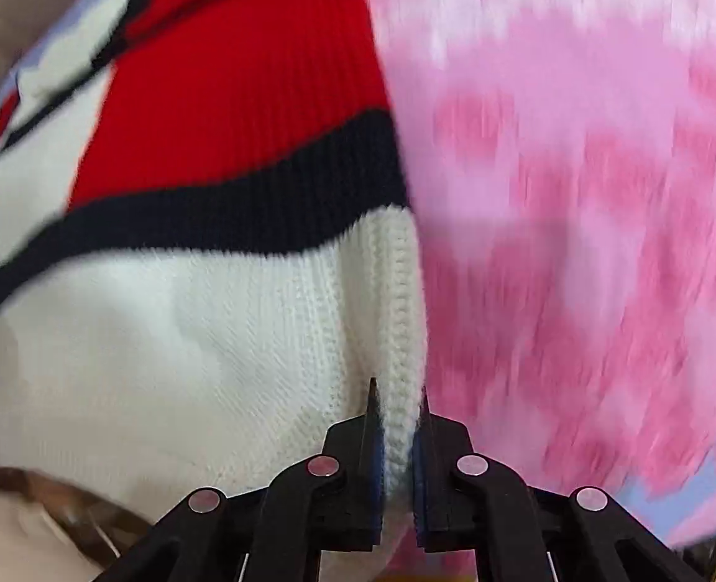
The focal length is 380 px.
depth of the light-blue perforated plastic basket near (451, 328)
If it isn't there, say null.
null
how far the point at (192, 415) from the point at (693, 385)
19.4 centimetres
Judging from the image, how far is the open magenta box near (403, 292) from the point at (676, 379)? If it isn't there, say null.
null
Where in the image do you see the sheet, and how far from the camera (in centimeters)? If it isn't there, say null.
(645, 190), 11.5 centimetres
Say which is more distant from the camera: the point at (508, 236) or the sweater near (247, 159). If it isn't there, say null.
the sweater near (247, 159)
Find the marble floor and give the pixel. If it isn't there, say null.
null
